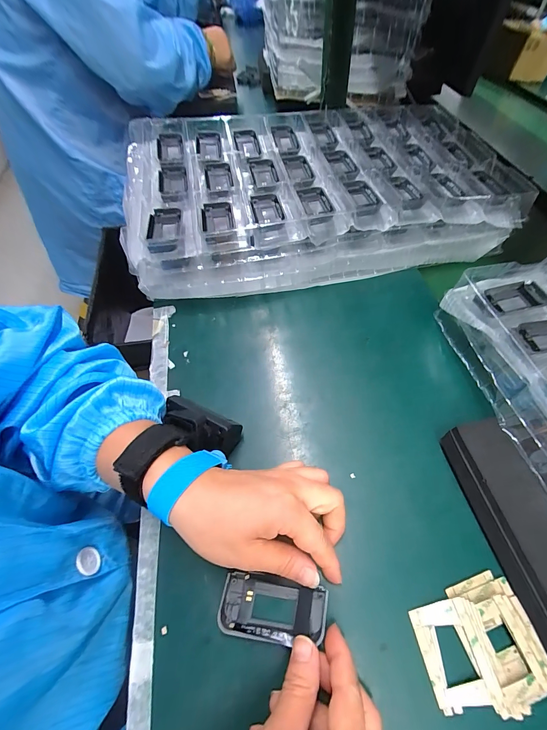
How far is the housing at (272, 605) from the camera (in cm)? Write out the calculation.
Edge pixels: (221, 600), (326, 621)
Actual span: about 7.8 cm
Span in the image = sqrt((326 - 221)^2 + (621 - 600)^2) = 107 px
Focal length: about 310 px
Distance = focal length * actual span / span in the image = 310 * 7.8 / 107 = 22.6 cm
